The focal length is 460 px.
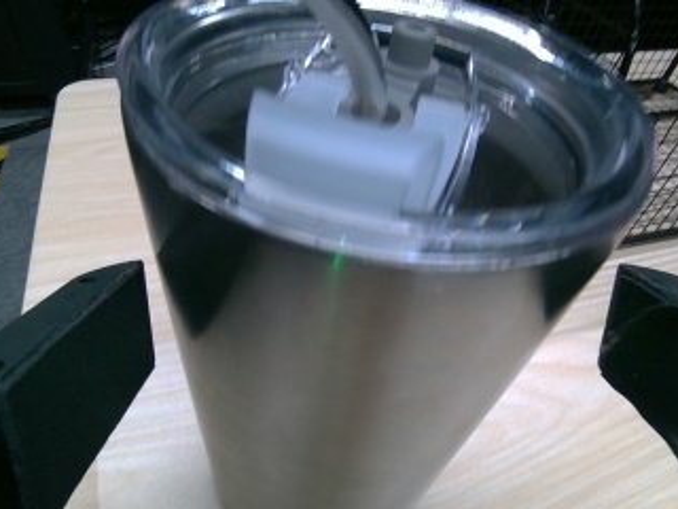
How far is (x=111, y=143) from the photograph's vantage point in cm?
33.1

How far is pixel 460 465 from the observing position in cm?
19.4

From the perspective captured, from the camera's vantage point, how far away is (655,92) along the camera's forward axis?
1.628 ft

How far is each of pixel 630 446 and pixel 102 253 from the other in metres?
0.282

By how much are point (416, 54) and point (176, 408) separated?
0.172m

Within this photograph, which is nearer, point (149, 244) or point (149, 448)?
point (149, 448)

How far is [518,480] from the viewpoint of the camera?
193mm

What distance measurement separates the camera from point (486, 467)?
0.195 m

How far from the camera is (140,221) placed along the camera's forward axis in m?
0.277

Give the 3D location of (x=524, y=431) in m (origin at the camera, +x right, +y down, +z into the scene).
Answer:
(0.084, 0.080, 0.207)

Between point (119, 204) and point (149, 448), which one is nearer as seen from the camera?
point (149, 448)

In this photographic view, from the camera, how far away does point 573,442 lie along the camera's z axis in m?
0.206

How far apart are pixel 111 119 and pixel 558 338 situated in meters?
0.346

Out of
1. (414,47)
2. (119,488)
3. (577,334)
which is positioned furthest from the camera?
(577,334)

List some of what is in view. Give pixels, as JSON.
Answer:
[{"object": "tumbler", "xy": [352, 350]}]

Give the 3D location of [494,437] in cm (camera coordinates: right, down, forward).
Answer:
(6.9, 8.2, 20.4)

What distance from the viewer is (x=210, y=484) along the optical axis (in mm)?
179

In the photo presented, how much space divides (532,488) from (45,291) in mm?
249
